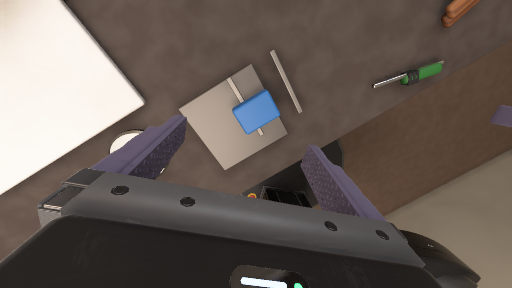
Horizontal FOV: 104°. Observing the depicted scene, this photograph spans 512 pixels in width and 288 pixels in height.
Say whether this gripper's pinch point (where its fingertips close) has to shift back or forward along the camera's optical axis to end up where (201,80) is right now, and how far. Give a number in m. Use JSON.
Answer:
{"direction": "forward", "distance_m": 0.185}

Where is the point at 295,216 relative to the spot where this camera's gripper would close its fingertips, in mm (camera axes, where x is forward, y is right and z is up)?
(-113, 22, -27)

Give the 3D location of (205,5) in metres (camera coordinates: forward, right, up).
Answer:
(0.328, -0.082, 0.225)

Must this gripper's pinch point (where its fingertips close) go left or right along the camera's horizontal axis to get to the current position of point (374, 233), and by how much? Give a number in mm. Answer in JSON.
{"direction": "right", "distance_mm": 52}

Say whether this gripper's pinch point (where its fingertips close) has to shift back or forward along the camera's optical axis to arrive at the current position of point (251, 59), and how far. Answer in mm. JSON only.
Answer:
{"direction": "forward", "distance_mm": 184}

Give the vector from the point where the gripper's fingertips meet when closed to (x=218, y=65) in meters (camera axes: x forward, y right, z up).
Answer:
(0.179, -0.060, 0.141)

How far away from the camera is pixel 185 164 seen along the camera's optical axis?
42.9cm

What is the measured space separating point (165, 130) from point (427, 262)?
1.811 ft

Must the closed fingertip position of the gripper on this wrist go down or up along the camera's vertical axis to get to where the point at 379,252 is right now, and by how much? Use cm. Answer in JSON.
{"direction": "down", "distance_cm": 3.7}

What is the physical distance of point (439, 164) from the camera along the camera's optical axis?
151.4 cm

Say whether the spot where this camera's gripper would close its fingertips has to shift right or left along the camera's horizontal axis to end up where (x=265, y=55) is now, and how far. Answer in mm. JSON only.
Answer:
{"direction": "right", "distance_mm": 25}

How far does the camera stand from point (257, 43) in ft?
1.184

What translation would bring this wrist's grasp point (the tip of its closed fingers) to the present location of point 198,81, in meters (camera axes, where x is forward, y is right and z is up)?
(0.185, -0.097, 0.113)

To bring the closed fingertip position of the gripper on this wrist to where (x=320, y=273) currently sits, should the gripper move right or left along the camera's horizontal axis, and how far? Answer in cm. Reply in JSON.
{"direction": "right", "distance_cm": 2.5}

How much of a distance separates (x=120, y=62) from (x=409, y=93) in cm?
57.5

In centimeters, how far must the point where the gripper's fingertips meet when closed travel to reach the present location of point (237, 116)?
18.7

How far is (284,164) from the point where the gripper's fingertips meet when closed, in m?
0.294

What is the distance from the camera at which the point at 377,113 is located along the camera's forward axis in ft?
1.480

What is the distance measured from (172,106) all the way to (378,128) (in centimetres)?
133.3

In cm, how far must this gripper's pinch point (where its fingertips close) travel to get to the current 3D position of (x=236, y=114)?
18.6
